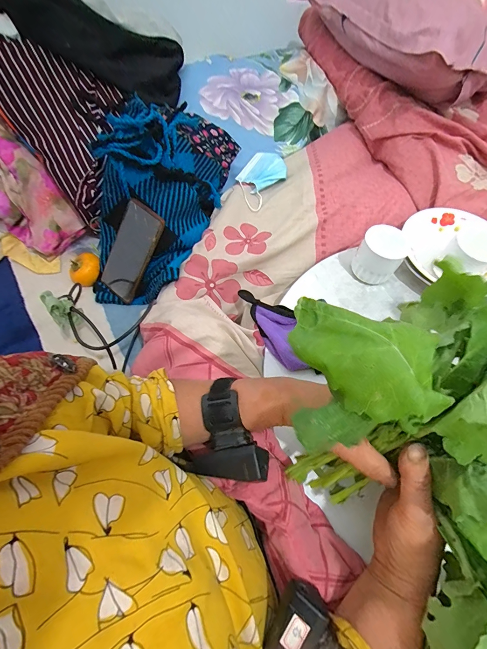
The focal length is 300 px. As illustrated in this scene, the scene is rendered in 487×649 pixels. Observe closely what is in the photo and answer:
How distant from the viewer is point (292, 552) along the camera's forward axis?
0.274 metres

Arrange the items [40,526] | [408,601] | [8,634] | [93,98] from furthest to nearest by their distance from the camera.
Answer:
1. [93,98]
2. [408,601]
3. [40,526]
4. [8,634]

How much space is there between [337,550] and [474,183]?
62.0 centimetres

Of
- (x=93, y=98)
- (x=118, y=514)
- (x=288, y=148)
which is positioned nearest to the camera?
(x=118, y=514)

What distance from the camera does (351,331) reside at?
19.4cm

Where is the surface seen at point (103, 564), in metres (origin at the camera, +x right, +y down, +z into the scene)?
(-0.081, 0.139, 0.176)

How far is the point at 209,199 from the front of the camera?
536 millimetres

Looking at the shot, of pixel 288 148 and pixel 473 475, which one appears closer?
pixel 473 475

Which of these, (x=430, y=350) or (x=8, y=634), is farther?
(x=430, y=350)

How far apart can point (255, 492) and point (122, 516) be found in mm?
136

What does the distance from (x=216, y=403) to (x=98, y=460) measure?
10.8 cm

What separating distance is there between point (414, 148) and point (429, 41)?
144mm

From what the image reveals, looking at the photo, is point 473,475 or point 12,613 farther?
point 473,475

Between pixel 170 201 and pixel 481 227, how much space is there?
52.4cm

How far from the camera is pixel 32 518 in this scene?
16.5 cm

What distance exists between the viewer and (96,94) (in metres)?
0.523

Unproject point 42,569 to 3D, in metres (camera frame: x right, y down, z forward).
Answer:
(-0.101, 0.123, 0.153)

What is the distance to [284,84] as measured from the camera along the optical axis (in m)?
0.660

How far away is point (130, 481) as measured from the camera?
22.3 cm

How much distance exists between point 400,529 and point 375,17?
755mm

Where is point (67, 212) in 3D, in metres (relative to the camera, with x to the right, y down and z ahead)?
(-0.319, -0.203, 0.551)

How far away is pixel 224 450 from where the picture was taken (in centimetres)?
28.8

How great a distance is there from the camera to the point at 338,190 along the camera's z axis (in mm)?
534
